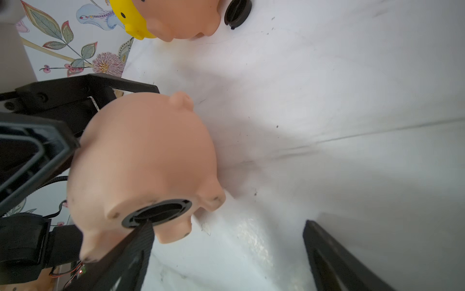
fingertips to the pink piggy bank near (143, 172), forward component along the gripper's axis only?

0.8 centimeters.

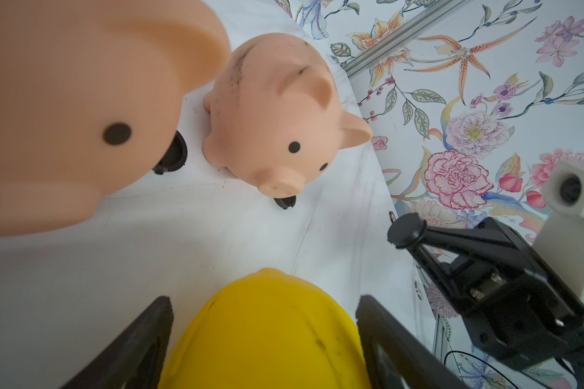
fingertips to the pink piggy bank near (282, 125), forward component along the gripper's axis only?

7.4 centimeters.

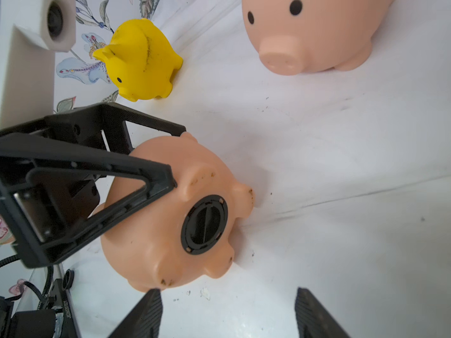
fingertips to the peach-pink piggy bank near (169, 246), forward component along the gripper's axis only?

3.5 centimeters.

